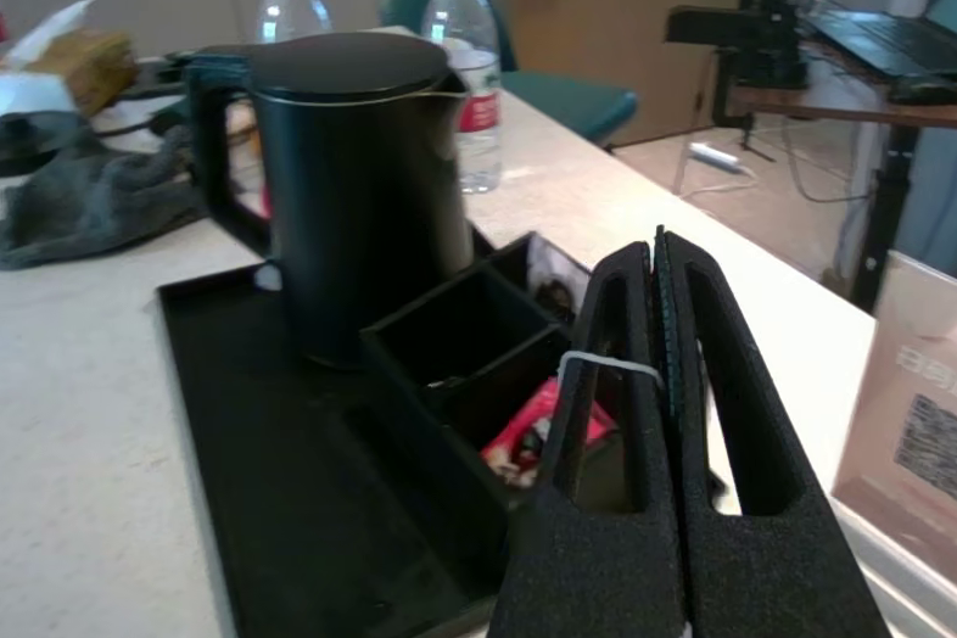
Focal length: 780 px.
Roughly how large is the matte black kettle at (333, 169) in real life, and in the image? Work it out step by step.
Real span: about 21.1 cm
Edge pixels: (319, 35), (355, 364)
Apparent span = sqrt((355 - 319)^2 + (364 - 35)^2) = 331 px
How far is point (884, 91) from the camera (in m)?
1.121
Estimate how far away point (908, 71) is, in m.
1.134
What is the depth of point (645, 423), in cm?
9.0
